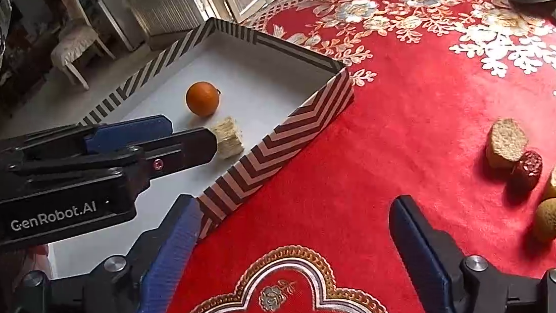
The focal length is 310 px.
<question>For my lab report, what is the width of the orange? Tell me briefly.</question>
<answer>Just about 33 millimeters.</answer>
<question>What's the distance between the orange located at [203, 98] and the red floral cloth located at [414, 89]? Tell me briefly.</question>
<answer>Around 187 millimeters.</answer>
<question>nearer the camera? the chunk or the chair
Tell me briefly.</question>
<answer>Going with the chunk.</answer>
